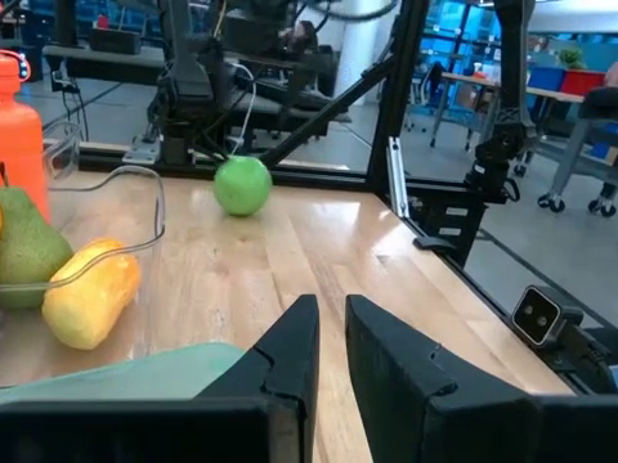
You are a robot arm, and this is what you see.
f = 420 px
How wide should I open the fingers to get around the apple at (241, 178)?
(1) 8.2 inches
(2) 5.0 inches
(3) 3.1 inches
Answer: 3
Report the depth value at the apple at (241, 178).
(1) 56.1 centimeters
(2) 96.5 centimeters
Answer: 1
